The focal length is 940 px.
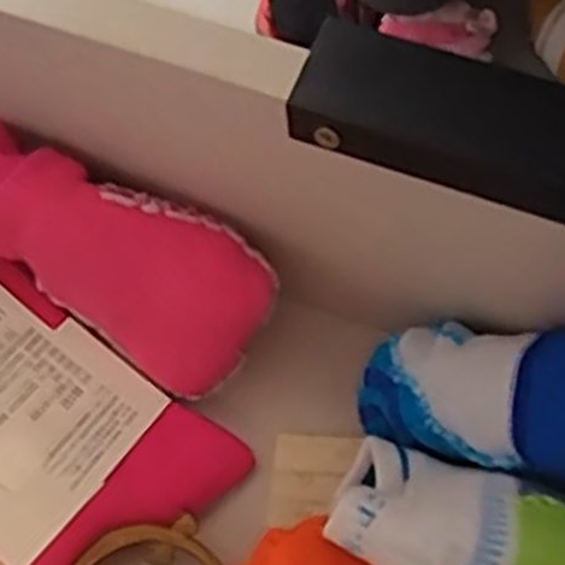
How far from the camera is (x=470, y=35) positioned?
20.73 inches

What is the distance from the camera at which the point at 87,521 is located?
0.34 meters

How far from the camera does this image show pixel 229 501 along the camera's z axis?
0.36 m

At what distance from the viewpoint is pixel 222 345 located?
0.33 m

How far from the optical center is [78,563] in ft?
1.11

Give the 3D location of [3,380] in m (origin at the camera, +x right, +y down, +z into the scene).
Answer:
(-0.099, 0.034, 0.349)

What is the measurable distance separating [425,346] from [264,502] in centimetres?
9.1

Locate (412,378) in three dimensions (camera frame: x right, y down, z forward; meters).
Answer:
(0.044, 0.032, 0.320)

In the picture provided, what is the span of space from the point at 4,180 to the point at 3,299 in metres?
0.06

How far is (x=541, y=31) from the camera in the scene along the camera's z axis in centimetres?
52.6

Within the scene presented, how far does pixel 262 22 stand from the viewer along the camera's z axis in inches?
22.56

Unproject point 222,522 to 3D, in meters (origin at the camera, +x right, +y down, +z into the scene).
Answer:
(-0.022, 0.088, 0.360)

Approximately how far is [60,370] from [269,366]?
0.08 m

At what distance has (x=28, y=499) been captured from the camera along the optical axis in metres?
0.34

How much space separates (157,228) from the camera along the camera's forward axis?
1.060 feet
